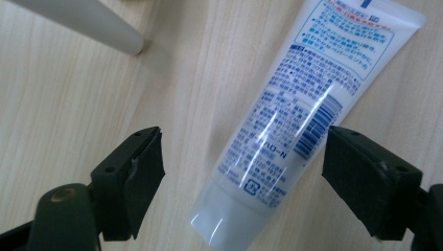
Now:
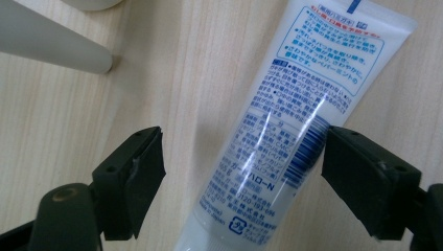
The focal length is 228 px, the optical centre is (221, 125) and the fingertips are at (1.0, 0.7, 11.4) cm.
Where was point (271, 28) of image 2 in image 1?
[289, 20]
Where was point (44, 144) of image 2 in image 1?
[76, 117]
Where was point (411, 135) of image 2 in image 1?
[416, 122]
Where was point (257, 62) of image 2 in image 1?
[275, 49]
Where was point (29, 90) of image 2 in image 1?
[67, 68]
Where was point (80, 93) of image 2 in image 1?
[112, 72]
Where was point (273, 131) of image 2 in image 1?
[288, 106]
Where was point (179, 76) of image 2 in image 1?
[202, 60]
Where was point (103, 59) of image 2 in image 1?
[135, 40]
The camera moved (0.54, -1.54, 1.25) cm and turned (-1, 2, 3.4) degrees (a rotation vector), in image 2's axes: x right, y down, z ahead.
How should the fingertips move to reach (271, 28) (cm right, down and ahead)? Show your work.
Same point in image 1: (289, 20)
Lens distortion: small, but the point shifts too little to triangulate reliably
Estimated depth ~ 12.9 cm
Right of the camera = (x - centre x) * depth / focal length = (271 - 221) * 12.9 / 228 = 2.8 cm
Down from the camera = (y - centre y) * depth / focal length = (28 - 125) * 12.9 / 228 = -5.5 cm
From the fingertips = (right, down, depth) - fingertips = (2.8, -5.5, 12.9) - (1.0, 0.7, 11.4) = (1.8, -6.2, 1.5) cm
Between the fingers? no
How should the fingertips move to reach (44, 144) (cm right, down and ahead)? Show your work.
Same point in image 1: (76, 117)
Lens distortion: small
Corrected for the turn = (76, 117) rotated by (1, -2, -3.4) degrees = (64, 122)
Parallax in y = 122 - 144 = -22 px
Pixels from centre = 122 - 125 = -3 px
Depth = (focal length * move down - pixels from centre * move ahead) / parallax = (228 * (-1.54) - (-3) * 1.25) / (-22) = (-351.12 - (-3.75)) / (-22) = -347.37 / (-22) = 15.8 cm
Right of the camera ~ -12.5 cm
Down from the camera ~ 1.3 cm
From the fingertips = (right, down, depth) - fingertips = (-12.5, 1.3, 15.8) - (1.0, 0.7, 11.4) = (-13.5, 0.6, 4.4) cm
Between the fingers? no
